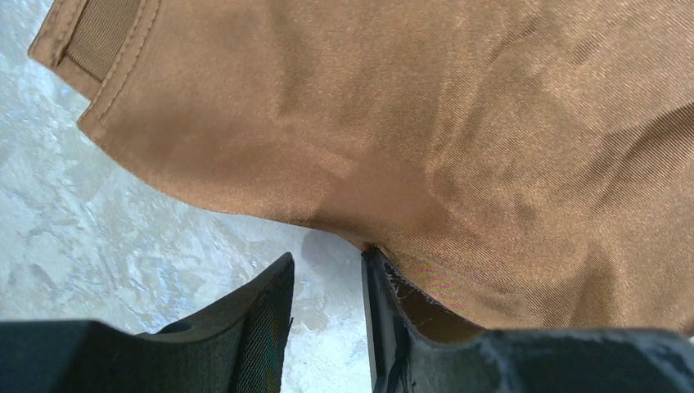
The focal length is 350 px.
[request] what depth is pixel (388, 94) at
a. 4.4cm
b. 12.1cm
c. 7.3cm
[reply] b
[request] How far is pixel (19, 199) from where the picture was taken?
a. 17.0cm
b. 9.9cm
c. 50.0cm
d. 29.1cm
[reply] a
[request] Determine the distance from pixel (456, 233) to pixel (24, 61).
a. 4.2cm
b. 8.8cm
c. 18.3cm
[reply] c
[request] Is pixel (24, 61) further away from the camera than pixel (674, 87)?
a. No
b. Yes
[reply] b
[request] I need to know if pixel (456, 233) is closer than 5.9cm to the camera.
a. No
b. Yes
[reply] a
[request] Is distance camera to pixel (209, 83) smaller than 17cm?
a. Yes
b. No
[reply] a
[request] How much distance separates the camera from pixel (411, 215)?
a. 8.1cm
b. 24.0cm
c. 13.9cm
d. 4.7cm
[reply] c
